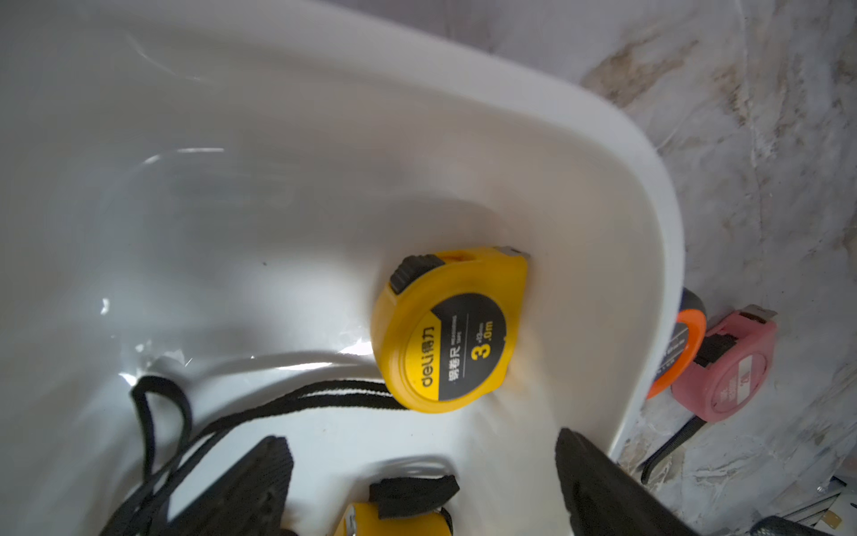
Would the gripper have to move left or right to meet the pink tape measure at pixel x=724, y=376?

right

What's the range from the camera to the pink tape measure at pixel x=724, y=376?

178 mm

